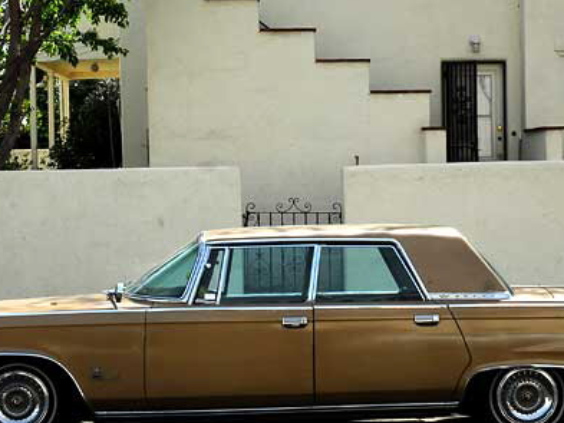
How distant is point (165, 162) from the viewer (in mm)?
16122

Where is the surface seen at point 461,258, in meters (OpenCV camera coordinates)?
(1.23, 0.33, 8.39)

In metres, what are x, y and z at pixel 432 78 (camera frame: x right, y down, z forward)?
(2.14, -1.90, 17.33)

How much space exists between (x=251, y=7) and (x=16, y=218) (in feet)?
14.4

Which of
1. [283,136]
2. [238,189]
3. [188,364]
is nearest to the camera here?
[188,364]

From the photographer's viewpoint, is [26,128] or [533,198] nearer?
[533,198]

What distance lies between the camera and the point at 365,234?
27.9ft

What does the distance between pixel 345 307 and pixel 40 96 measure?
24.6 meters

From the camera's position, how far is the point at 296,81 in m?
16.1

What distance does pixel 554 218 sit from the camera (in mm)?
14084

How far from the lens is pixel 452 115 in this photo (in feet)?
57.1

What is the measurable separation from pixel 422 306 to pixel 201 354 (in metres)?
1.51

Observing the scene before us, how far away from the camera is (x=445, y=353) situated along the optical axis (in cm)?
811

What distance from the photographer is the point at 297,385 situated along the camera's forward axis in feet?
26.5

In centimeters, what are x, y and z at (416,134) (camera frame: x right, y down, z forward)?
(178, -102, 1610)

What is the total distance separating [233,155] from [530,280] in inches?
171

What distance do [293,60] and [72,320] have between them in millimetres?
8482

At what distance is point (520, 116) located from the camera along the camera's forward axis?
17421 millimetres

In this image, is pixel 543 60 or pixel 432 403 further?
pixel 543 60

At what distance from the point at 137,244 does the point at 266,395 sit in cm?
587

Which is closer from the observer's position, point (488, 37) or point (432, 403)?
point (432, 403)

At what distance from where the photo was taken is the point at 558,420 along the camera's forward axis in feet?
26.7

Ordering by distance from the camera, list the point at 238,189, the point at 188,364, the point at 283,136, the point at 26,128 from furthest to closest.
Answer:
the point at 26,128
the point at 283,136
the point at 238,189
the point at 188,364
